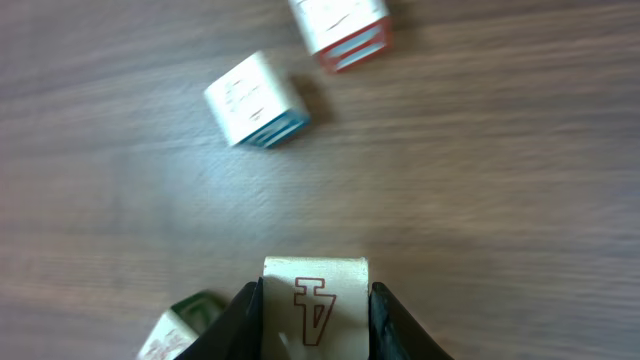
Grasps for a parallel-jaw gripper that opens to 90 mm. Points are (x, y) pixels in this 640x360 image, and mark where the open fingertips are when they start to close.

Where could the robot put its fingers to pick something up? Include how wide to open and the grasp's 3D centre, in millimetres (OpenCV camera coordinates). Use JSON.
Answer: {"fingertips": [[238, 54], [299, 170]], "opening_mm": 69, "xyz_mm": [-24, -34, 161]}

